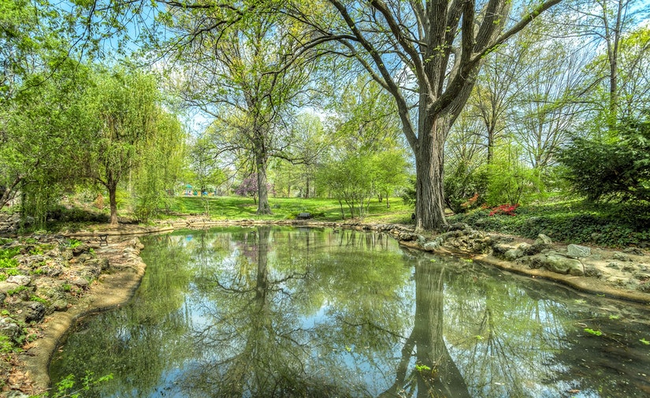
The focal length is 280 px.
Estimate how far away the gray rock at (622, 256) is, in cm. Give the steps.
Endpoints: (611, 255), (631, 260)
Physical size ≈ 39.1 cm
Apparent size = √((631 - 611)² + (260 - 255)²) = 21 px
Distance from the camera = focal length · physical size / apparent size = 280 · 39.1 / 21 = 521.3 cm
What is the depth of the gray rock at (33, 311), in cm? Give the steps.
Endpoints: (24, 311), (45, 311)
Physical size ≈ 27.8 cm
Apparent size = 45 - 24 = 21 px
Distance from the camera = focal length · physical size / apparent size = 280 · 27.8 / 21 = 370.7 cm
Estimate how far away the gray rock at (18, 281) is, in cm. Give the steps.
Endpoints: (6, 279), (31, 281)
Physical size ≈ 37.5 cm
Apparent size = √((31 - 6)² + (281 - 279)²) = 25 px
Distance from the camera = focal length · physical size / apparent size = 280 · 37.5 / 25 = 420.0 cm
